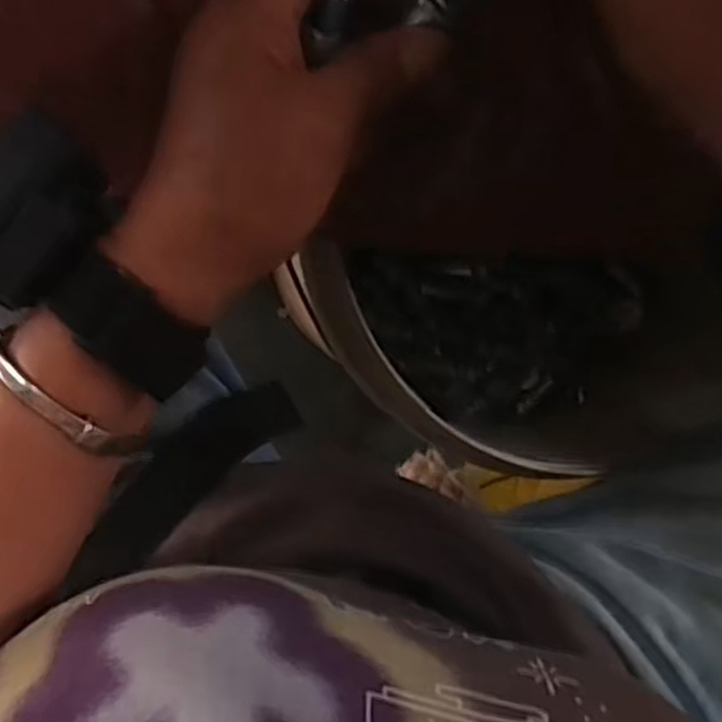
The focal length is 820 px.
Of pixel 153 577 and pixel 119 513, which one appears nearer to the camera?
pixel 153 577

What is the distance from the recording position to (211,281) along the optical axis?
0.239 meters

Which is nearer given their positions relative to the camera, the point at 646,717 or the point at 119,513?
the point at 646,717

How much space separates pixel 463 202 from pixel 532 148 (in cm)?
4.3

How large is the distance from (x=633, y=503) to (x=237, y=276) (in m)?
0.304

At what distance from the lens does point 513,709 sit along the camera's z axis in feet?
0.753

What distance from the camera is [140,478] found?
0.355 metres

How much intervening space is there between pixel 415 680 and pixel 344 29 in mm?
193

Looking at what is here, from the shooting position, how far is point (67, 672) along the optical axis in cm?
20.8

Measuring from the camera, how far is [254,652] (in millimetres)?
215

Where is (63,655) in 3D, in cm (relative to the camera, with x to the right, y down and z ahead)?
(-8.0, 7.9, 21.3)

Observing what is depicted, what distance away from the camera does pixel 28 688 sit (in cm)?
20.5

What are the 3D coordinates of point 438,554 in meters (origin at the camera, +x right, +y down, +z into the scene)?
(0.030, 0.078, 0.336)

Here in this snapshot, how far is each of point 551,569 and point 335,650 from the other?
0.720 feet

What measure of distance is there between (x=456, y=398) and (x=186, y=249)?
1.101 ft

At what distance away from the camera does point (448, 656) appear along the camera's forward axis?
0.786 feet

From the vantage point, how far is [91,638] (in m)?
0.218

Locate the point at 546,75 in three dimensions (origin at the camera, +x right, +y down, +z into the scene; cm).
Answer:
(6.5, -10.1, 30.2)

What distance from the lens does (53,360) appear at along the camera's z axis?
0.776 feet

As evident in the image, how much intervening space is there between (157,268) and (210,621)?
0.101 m
